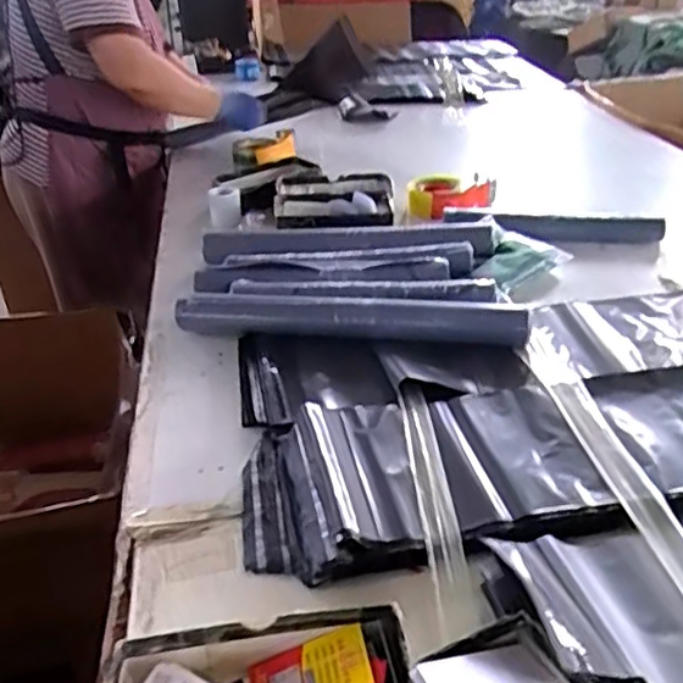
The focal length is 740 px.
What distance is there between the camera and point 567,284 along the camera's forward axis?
44.20 inches

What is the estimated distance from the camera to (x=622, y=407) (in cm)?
82.4

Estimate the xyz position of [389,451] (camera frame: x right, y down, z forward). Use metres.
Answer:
(0.051, 0.116, 0.788)

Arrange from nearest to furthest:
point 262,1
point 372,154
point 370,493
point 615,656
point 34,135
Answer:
1. point 615,656
2. point 370,493
3. point 34,135
4. point 372,154
5. point 262,1

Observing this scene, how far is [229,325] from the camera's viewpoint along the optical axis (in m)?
1.008

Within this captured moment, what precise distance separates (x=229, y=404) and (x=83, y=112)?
0.771m

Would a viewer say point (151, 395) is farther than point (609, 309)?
No

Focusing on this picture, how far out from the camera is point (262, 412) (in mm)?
883

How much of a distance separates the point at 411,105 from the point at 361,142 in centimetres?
14.7

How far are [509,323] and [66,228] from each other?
1.266m

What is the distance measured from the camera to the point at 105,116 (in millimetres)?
1413

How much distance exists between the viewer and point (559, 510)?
699 mm

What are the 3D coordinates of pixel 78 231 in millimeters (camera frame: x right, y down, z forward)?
(-635, -267, 1809)

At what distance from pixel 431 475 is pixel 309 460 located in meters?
0.126

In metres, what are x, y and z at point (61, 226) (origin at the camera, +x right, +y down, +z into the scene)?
(-0.678, -0.280, 1.815)

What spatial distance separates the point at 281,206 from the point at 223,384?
451 millimetres

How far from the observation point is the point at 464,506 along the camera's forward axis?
28.23 inches

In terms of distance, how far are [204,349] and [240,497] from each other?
0.951 feet

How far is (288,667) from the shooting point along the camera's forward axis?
1.929 ft

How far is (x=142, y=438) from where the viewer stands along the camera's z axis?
85.2cm

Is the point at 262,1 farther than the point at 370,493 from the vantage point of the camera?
Yes

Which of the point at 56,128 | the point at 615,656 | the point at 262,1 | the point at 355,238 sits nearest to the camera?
the point at 615,656

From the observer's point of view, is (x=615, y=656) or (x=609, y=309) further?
(x=609, y=309)
